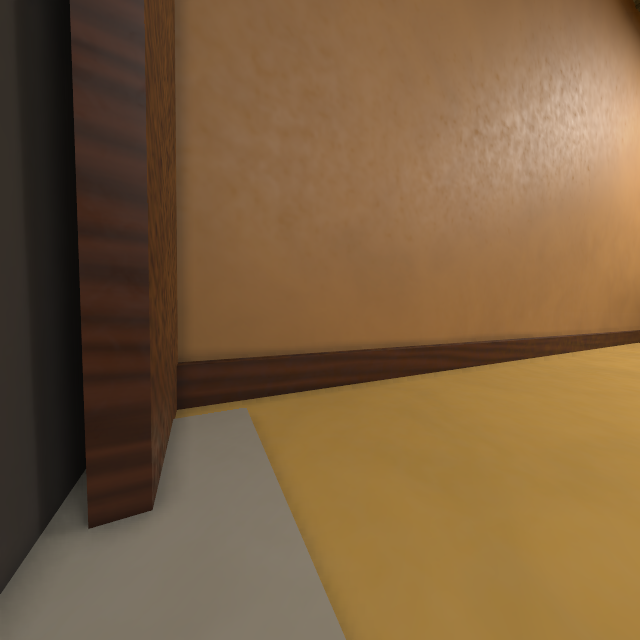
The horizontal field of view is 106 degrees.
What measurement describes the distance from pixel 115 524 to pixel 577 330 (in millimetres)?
3002

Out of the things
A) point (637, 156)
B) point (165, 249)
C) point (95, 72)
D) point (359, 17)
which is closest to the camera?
point (95, 72)

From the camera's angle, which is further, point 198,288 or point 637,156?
point 637,156

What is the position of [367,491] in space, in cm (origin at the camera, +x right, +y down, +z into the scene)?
(8.2, 29.7, 41.7)

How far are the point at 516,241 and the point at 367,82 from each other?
128.1cm

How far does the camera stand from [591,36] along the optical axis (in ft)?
5.840

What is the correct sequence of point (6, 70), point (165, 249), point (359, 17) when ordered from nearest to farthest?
point (6, 70)
point (165, 249)
point (359, 17)

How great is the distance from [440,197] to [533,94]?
1.117m

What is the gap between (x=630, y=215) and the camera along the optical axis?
241.0 cm

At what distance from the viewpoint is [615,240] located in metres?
2.278

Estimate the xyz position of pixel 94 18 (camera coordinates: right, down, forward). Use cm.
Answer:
(-26.6, -35.6, 28.5)

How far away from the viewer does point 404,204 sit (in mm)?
1099

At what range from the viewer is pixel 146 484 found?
0.341m

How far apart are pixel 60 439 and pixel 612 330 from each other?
3.901m

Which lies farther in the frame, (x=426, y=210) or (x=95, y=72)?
(x=426, y=210)

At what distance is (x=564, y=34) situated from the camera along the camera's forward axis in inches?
63.37

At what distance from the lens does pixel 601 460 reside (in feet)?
1.718

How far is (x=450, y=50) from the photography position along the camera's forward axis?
115.8 centimetres

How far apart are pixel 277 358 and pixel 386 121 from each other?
1.083m

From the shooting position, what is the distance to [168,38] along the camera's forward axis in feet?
1.772

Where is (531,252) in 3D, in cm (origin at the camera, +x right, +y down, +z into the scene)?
(142.3, -45.4, 162.0)

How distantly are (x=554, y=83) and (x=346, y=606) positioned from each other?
2.765 m

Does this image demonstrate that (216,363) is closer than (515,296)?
Yes
